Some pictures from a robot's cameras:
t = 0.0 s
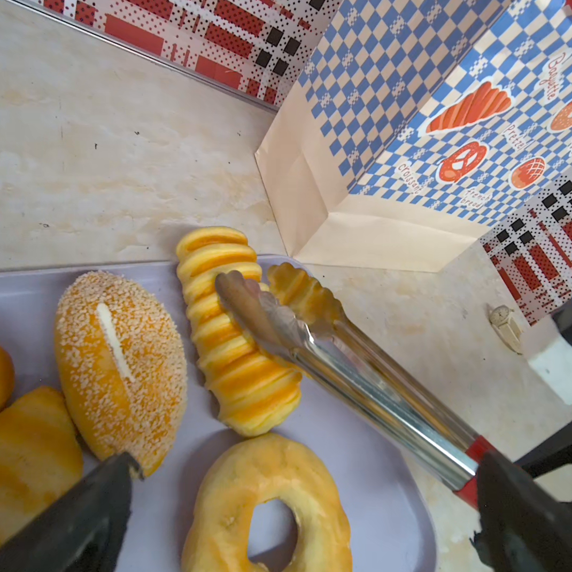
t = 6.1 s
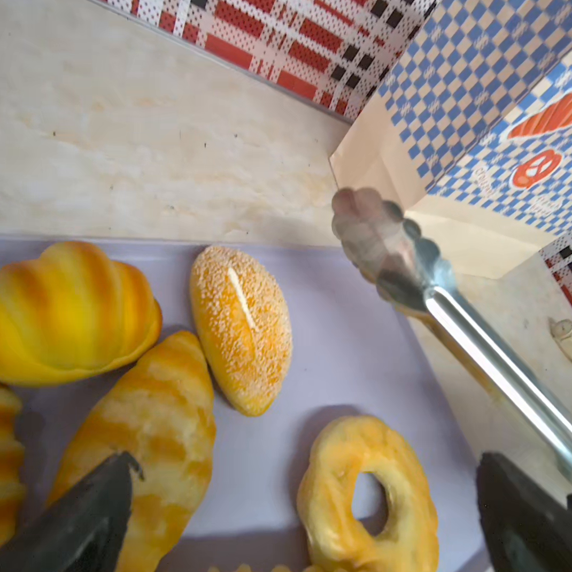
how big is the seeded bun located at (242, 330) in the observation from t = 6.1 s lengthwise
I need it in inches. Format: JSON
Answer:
{"estimate_in": 4.1}
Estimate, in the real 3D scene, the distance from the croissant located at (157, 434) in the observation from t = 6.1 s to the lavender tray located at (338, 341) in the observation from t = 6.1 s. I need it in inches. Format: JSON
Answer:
{"estimate_in": 7.1}
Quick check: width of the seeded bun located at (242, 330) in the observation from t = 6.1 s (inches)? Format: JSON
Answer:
{"estimate_in": 2.3}
